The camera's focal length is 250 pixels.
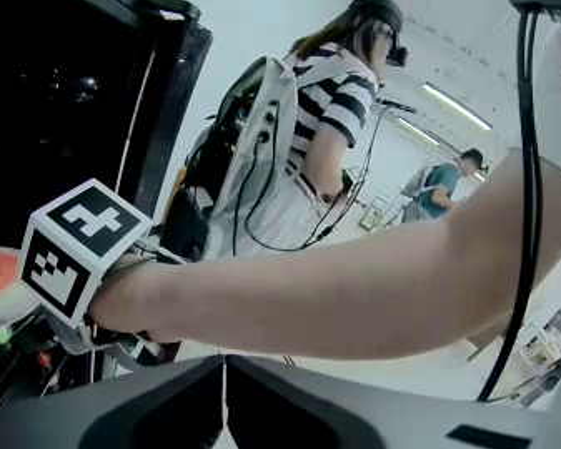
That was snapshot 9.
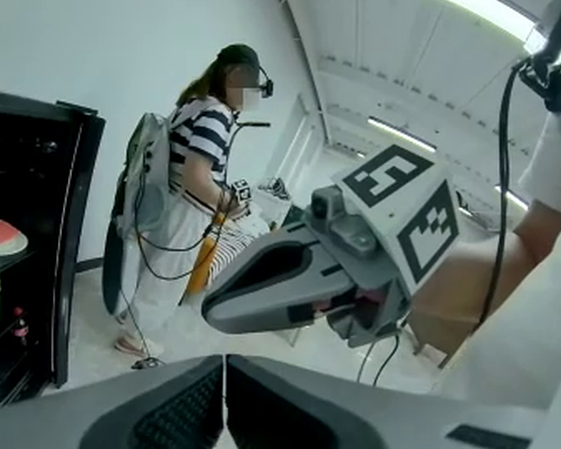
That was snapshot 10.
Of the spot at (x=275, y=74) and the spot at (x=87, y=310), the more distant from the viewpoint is the spot at (x=275, y=74).
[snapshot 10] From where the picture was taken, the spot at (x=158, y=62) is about 1221 mm away.
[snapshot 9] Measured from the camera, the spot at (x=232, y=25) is 1059 mm away.
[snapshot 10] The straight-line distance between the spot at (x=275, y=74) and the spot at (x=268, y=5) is 754 mm.
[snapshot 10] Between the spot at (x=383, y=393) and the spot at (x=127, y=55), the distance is 1559 mm.
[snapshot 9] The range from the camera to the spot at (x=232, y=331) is 156 mm.
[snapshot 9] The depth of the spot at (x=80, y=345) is 136 mm.
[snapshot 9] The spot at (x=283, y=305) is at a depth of 153 mm.
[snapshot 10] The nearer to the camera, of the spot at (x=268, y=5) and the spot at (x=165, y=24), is the spot at (x=165, y=24).
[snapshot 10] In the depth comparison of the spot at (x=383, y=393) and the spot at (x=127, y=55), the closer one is the spot at (x=383, y=393).
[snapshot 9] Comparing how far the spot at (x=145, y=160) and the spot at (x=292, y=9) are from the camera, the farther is the spot at (x=292, y=9).
